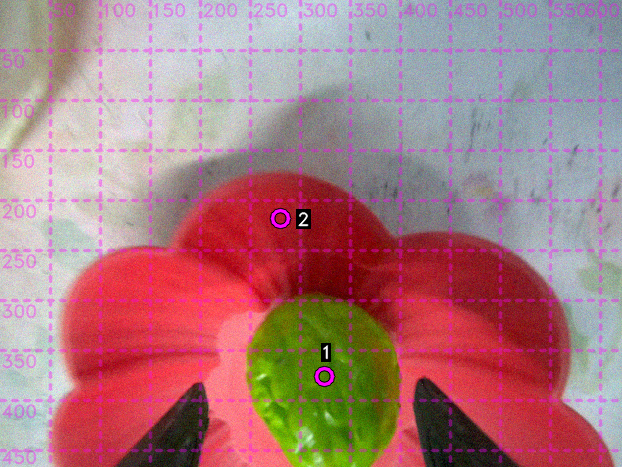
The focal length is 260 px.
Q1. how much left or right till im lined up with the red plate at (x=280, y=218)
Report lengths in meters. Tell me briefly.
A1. Best guess: 0.011 metres to the left.

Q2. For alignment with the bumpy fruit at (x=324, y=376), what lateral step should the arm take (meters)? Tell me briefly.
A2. Roughly 0.007 metres to the right for the bumpy fruit at (x=324, y=376).

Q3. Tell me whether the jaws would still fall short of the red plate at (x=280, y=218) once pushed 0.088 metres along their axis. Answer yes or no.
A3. no

